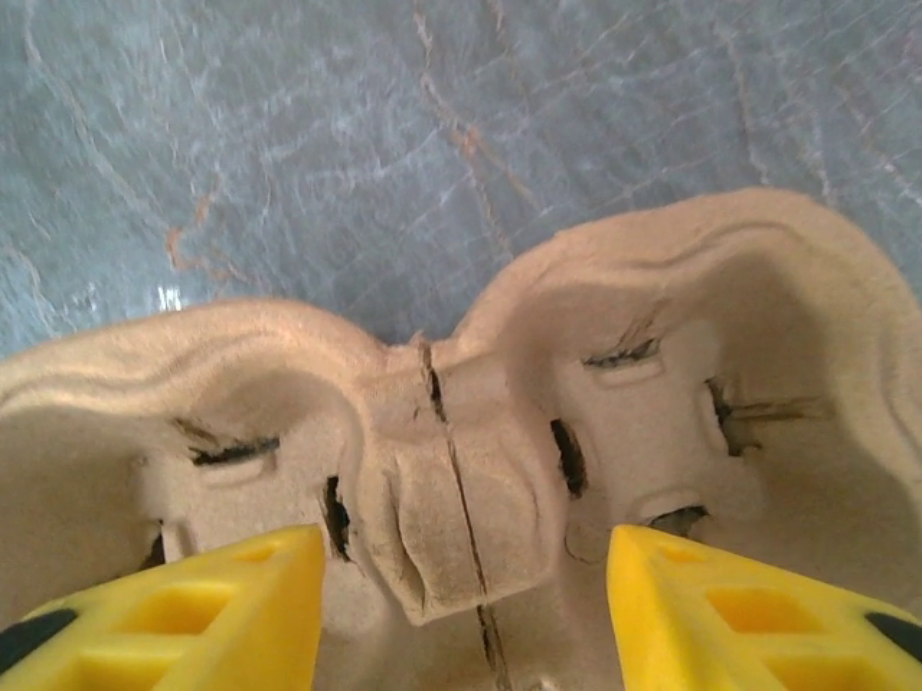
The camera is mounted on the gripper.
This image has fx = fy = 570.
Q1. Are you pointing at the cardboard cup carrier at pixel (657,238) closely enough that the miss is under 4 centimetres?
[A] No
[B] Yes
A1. A

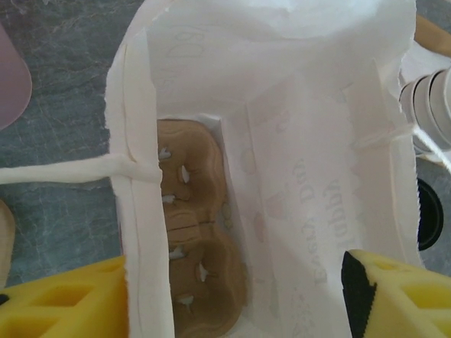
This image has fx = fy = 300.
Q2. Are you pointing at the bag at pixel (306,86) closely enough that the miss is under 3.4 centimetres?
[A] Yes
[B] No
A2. B

